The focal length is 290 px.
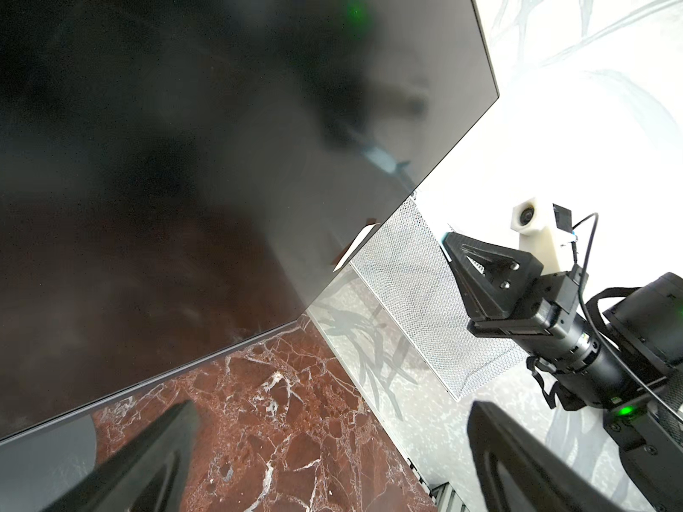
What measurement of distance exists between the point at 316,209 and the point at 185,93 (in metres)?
0.12

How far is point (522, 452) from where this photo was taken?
0.07 meters

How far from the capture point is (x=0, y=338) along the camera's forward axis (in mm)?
122

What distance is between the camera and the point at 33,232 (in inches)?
3.85

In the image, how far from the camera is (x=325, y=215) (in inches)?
9.05

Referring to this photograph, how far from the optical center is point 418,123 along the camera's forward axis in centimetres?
21.1

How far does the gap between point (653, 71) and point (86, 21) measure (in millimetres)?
668

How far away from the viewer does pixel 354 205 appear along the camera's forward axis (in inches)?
9.76

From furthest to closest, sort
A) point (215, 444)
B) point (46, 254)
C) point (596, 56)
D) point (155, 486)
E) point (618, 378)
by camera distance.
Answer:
point (596, 56), point (215, 444), point (618, 378), point (46, 254), point (155, 486)

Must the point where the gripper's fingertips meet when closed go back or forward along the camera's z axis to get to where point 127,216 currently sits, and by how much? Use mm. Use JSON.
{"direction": "forward", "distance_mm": 21}

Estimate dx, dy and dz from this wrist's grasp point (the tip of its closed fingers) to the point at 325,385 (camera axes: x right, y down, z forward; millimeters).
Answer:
(-31, 213, 527)

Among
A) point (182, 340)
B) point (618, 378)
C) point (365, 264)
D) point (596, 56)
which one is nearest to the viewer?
point (182, 340)

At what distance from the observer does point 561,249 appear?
0.927 ft

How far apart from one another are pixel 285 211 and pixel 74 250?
0.11 meters

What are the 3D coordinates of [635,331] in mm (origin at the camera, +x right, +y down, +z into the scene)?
(247, 60, 251)

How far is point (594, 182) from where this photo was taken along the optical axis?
1.580ft

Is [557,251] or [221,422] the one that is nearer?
[557,251]

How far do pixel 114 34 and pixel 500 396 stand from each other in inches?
27.90

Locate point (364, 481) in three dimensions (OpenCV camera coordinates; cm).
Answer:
(4.2, 38.9, 53.2)

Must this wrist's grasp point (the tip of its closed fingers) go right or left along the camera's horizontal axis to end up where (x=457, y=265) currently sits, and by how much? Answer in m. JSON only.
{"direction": "right", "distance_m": 0.111}

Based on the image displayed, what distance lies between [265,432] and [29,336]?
0.42 m

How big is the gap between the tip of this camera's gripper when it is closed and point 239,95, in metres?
0.11

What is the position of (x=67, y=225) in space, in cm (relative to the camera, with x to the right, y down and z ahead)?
(-10.3, -1.1, 10.3)

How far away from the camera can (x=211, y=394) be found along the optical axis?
462 millimetres

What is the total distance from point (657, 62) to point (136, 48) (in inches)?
26.03

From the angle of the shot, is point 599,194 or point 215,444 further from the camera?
point 599,194

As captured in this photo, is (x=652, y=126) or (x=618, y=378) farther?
(x=652, y=126)
